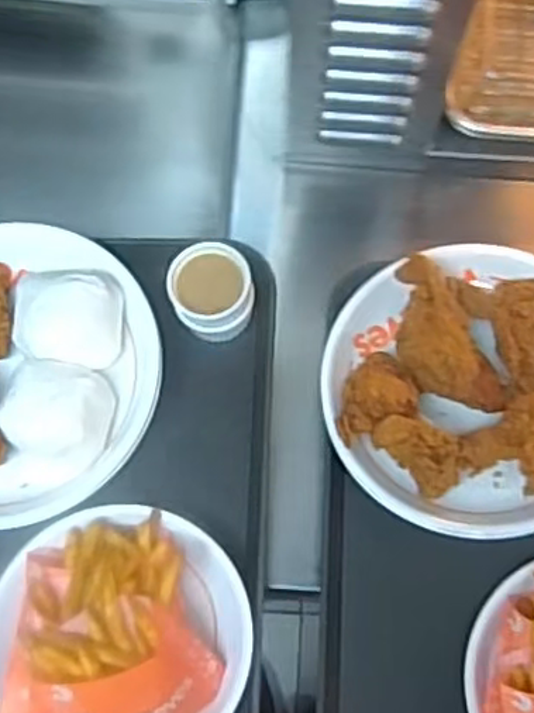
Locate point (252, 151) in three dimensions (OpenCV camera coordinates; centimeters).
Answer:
(-1.1, -17.0, 73.8)

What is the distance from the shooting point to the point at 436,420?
0.638 metres

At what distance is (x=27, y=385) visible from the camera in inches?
23.21

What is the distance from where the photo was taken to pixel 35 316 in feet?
2.018

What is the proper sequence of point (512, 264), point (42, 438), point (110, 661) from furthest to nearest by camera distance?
point (512, 264) > point (42, 438) > point (110, 661)

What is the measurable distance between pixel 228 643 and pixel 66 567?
11.7cm

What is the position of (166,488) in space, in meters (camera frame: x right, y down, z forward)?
(-0.077, 0.102, 0.670)

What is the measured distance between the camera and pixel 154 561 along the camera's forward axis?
0.548m

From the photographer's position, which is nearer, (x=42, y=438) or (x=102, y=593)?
(x=102, y=593)

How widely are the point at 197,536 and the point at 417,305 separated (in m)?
0.222

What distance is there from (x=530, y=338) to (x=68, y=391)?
32.0cm

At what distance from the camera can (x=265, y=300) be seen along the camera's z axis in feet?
2.095

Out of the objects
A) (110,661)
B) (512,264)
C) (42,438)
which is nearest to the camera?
(110,661)

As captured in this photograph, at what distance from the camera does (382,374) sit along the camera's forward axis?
1.996 feet

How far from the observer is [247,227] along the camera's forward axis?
2.404 ft

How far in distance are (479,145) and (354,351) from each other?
21.1cm

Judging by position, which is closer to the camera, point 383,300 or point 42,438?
point 42,438

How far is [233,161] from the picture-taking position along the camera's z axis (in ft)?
2.419

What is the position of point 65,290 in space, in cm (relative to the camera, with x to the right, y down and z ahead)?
(-13.9, -4.5, 61.2)

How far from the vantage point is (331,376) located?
637mm

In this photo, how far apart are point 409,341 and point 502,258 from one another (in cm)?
11.3

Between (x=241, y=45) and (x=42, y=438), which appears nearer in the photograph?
(x=42, y=438)

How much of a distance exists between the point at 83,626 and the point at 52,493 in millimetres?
114
